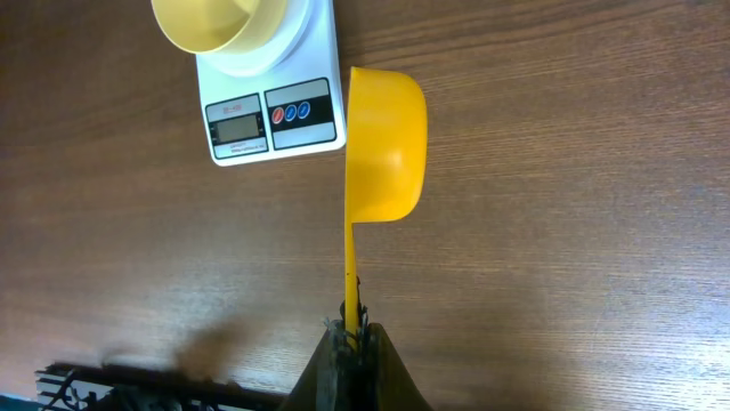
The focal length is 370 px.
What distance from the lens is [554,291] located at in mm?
285

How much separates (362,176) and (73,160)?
21.90 inches

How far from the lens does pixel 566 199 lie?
0.911 ft

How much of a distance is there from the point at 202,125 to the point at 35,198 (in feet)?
1.11

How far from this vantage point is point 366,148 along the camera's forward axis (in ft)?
0.34

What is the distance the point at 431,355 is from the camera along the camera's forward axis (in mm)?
327

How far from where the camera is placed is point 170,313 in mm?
448

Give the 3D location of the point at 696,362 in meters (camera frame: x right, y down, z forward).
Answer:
(0.232, 0.109, 0.255)

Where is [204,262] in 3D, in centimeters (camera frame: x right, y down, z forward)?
(-17.9, 6.4, 42.0)

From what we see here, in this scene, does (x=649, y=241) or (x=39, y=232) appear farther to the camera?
(x=39, y=232)

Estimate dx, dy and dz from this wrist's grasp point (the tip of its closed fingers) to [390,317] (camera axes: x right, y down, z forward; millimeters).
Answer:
(27, 68, 245)

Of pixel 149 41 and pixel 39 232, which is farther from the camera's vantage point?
pixel 39 232

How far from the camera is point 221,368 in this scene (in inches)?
16.67

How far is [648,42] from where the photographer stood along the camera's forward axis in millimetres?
252

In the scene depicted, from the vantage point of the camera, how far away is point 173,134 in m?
0.42

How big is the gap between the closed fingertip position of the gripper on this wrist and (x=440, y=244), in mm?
232

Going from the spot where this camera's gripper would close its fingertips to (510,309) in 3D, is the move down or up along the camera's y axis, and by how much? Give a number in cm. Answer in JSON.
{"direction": "down", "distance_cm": 5.0}

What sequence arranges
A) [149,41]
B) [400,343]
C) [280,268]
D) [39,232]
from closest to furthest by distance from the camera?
[400,343] < [280,268] < [149,41] < [39,232]

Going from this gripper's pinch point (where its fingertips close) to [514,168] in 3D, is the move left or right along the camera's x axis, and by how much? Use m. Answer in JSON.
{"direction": "right", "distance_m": 0.120}

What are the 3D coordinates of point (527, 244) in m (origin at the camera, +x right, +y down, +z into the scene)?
(0.130, 0.031, 0.290)

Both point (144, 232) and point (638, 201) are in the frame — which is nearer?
point (638, 201)

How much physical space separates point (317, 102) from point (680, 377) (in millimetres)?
346

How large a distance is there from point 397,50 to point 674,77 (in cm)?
19.9

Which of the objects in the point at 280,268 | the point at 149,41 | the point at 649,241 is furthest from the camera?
the point at 149,41

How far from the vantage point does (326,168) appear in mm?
352

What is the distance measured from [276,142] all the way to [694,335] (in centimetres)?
35.9

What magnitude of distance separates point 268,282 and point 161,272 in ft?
0.52
